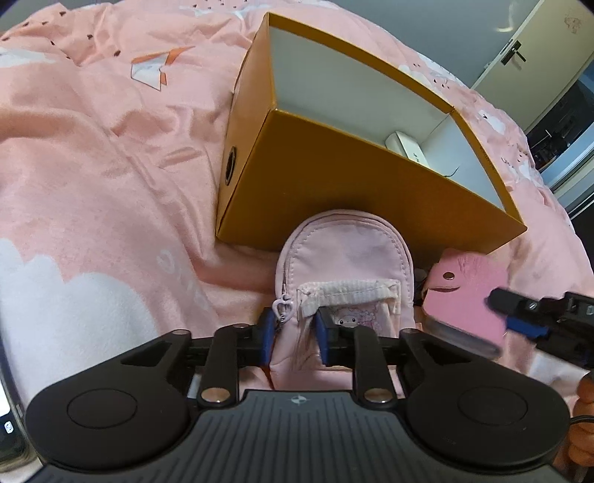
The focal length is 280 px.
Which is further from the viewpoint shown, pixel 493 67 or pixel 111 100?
pixel 493 67

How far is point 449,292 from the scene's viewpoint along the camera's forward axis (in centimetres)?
19.5

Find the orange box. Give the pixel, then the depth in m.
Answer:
[334,193], 0.158 m

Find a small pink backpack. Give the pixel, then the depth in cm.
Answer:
(345, 256), 15.5 cm

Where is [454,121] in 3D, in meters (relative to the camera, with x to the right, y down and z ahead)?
(0.225, -0.182, 0.324)

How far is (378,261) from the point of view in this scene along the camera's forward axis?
0.160 m

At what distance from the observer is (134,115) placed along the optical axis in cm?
18.5

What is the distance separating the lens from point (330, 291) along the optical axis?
5.65 inches

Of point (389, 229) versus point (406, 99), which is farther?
point (406, 99)

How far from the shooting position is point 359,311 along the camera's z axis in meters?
0.155

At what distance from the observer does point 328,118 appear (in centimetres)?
33.8

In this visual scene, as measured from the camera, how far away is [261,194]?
0.155 meters

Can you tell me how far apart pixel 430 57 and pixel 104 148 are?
2155 mm

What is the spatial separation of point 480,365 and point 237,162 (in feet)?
0.516

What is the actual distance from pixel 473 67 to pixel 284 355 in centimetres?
231.7

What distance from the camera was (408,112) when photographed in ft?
1.094

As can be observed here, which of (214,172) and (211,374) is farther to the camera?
(214,172)

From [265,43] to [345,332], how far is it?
197 mm

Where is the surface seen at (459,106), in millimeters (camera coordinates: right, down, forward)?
(454, -397, 612)

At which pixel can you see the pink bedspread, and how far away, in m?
[111,167], 0.134 m

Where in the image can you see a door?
[526, 48]
